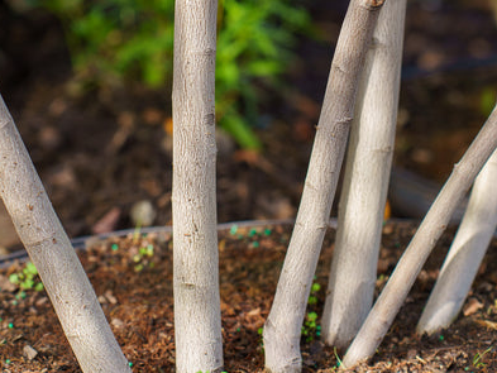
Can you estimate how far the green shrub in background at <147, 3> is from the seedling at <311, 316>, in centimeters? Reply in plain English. The green shrub in background at <147, 3> lies at a distance from the seedling at <311, 316> of about 65.2 cm.
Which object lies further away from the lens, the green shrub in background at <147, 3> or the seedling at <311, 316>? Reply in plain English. Of the green shrub in background at <147, 3> and the seedling at <311, 316>, the one with the larger depth is the green shrub in background.
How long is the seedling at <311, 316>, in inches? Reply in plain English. Measured end to end, the seedling at <311, 316> is approximately 1.8 in.
